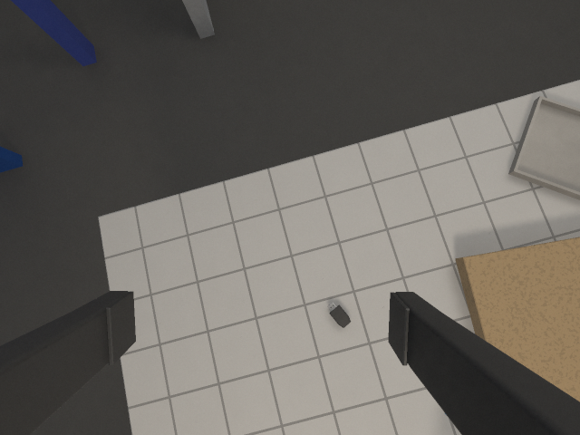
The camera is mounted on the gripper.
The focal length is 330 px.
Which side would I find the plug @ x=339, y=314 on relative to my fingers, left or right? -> Right.
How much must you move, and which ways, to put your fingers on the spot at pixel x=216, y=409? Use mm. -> Left 69 millimetres; down 197 millimetres; forward 215 millimetres.
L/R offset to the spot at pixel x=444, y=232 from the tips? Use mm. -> Right 188 millimetres.
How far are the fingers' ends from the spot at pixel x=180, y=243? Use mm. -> 298 millimetres.
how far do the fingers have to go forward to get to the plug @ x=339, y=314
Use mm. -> 227 millimetres.
